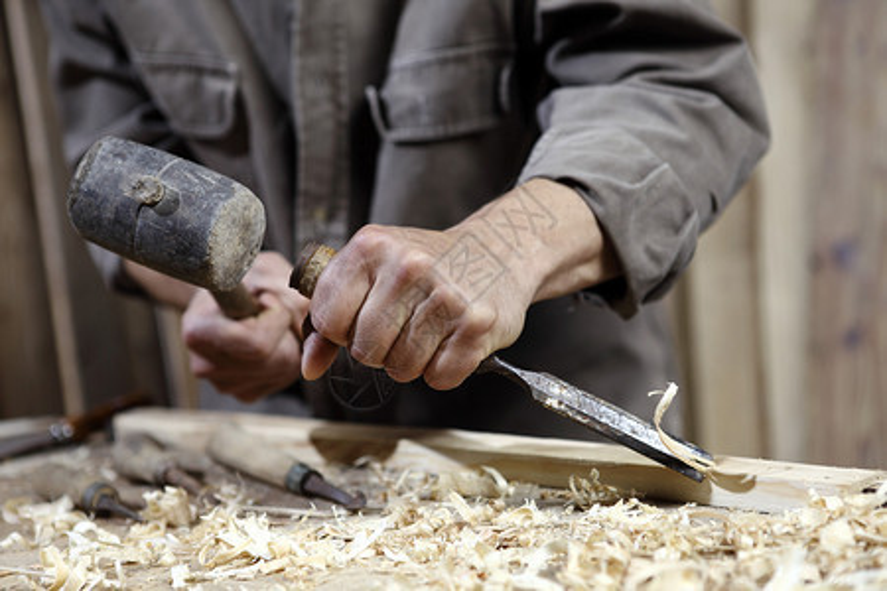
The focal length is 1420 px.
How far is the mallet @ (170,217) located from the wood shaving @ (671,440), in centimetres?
33.2 cm

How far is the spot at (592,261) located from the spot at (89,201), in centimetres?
33.3 cm

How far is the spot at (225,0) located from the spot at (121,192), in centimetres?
44.3 cm

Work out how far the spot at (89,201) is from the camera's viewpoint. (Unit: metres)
0.870 m

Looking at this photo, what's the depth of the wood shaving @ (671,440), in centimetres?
86.4 cm

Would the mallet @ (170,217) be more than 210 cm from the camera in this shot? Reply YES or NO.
NO

